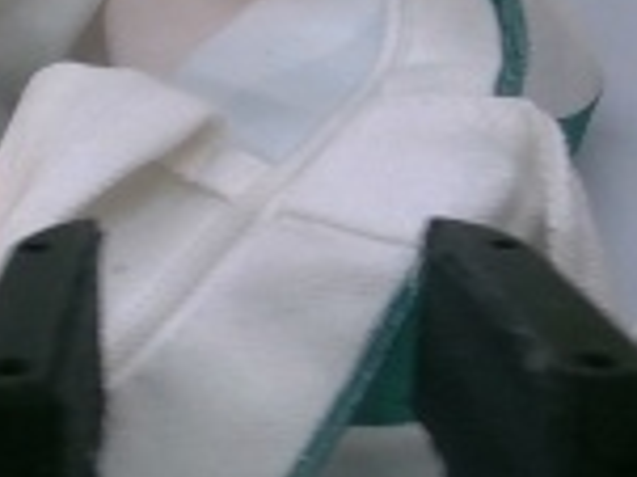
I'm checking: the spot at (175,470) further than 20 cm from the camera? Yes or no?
No.

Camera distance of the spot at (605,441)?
7.5 cm.

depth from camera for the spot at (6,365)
7.0 cm.

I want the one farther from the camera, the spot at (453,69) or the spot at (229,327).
The spot at (453,69).

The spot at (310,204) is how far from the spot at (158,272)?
2.2 cm.

